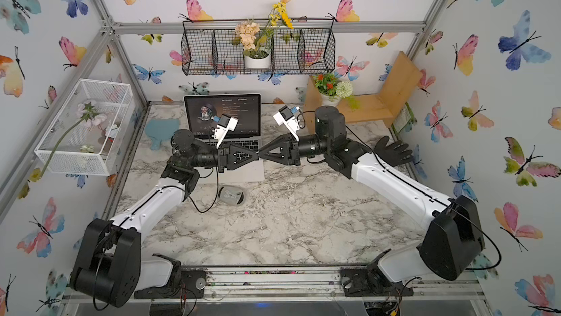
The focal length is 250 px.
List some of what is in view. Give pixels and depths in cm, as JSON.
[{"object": "yellow artificial flower", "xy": [279, 8], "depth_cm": 82.7}, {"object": "pink artificial flower with stem", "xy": [88, 112], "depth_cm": 73.4}, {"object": "green and white leaflet", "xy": [405, 115], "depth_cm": 112.0}, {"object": "green artificial plant with flowers", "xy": [327, 83], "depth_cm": 97.4}, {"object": "white pot with beige flowers", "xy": [256, 50], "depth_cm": 91.0}]
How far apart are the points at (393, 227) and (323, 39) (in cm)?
71.7
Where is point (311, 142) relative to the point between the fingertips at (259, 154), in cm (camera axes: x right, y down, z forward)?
13.2, -3.5, -2.8
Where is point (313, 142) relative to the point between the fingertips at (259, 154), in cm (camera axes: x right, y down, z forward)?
13.7, -3.3, -2.9
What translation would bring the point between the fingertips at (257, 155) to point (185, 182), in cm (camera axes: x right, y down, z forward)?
-17.3, 5.6, -8.0
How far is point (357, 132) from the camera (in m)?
1.13
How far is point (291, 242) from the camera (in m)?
0.84
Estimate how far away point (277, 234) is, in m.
0.85
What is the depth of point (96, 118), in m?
0.75
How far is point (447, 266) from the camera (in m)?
0.43
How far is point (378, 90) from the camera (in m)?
1.17
